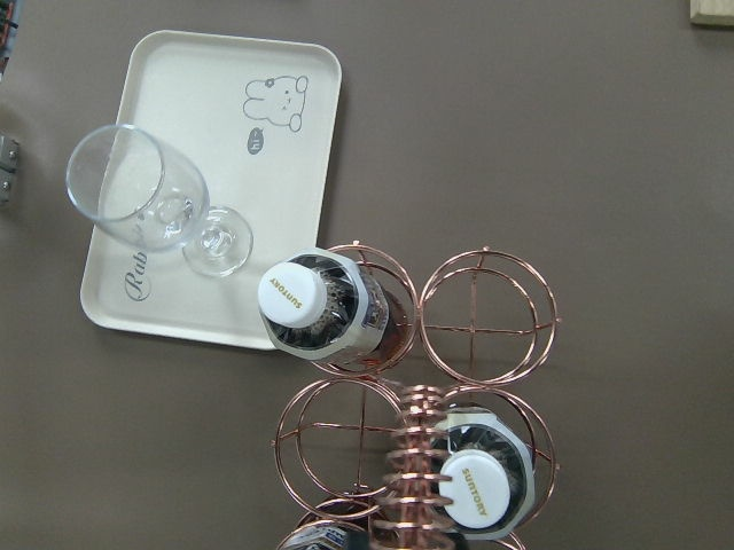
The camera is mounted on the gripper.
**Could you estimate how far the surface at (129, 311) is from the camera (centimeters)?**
52.1

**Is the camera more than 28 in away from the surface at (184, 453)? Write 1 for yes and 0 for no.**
0

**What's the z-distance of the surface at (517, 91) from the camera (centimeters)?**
51.9

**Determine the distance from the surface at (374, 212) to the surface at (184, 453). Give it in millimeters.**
288

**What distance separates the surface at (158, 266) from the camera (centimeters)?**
52.4

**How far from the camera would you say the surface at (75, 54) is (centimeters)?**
56.3

